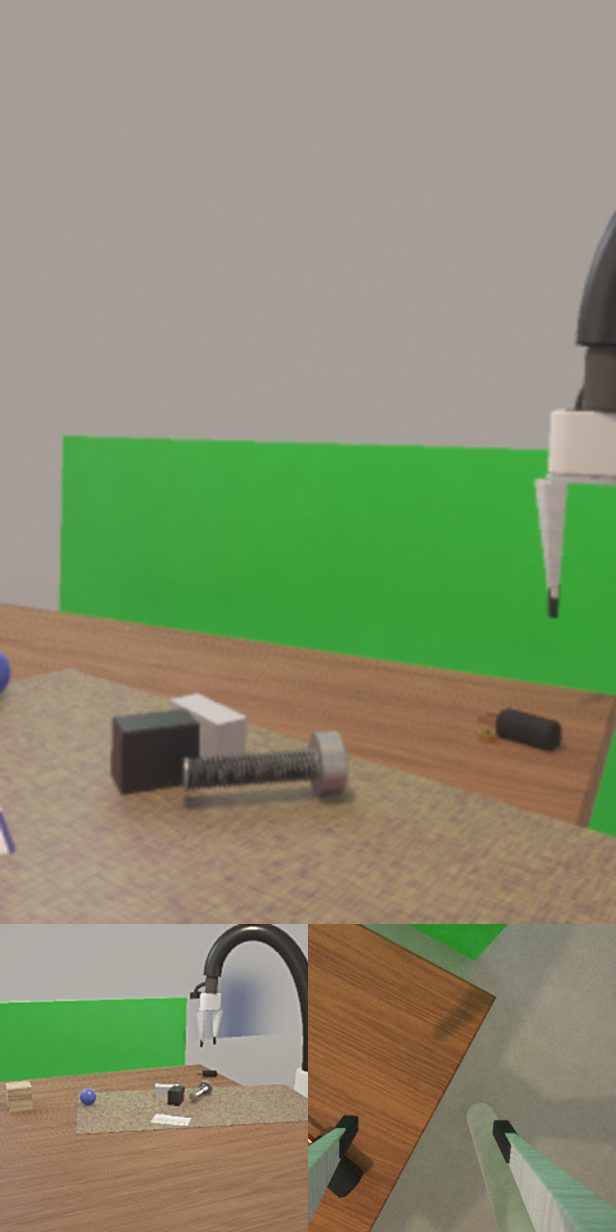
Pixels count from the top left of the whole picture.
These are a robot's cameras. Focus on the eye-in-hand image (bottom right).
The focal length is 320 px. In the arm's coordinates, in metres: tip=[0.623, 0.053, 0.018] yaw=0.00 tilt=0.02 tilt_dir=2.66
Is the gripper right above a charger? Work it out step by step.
Charger: pixel (343, 1172)
Where the gripper would land: (428, 1084)
Offset right in the picture ≈ -0.060 m
Offset up in the picture ≈ -0.063 m
Picture right, in the arm's axes = (cos(yaw), sin(yaw)) = (cos(0.00), sin(0.00)) = (1.000, 0.000)
Picture up, in the arm's axes = (-sin(yaw), cos(yaw)) = (0.000, 1.000)
Move = offset right × picture right + offset up × picture up = -0.060 × (1.000, 0.000) + (-0.063) × (0.000, 1.000) = (-0.060, -0.063) m
Goal = tip + move = (0.623, 0.053) + (-0.060, -0.063) = (0.563, -0.010) m
Length of the move = √((-0.060)² + (-0.063)²) = 0.087 m
Lined up (within 0.02 m)? 0.087 ≥ 0.02, so no
